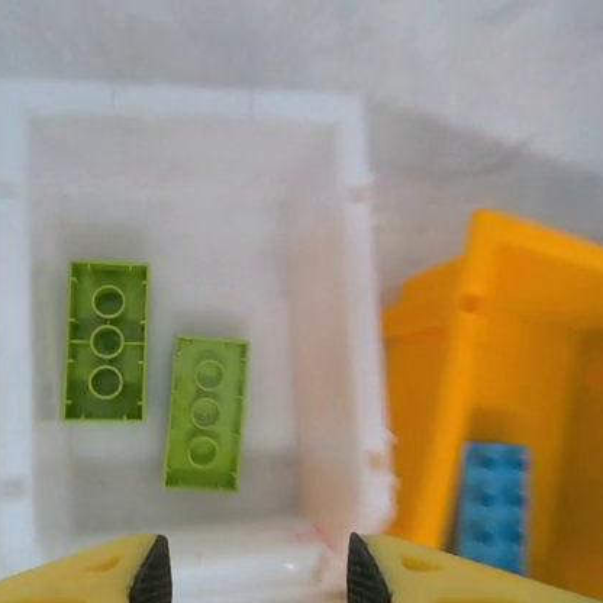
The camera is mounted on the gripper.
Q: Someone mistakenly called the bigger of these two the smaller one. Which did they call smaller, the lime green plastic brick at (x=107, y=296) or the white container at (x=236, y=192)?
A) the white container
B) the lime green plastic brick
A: A
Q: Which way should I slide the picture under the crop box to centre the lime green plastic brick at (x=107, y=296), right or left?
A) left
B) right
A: B
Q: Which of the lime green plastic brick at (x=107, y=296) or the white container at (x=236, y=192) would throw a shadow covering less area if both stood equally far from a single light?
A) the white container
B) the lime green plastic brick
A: B
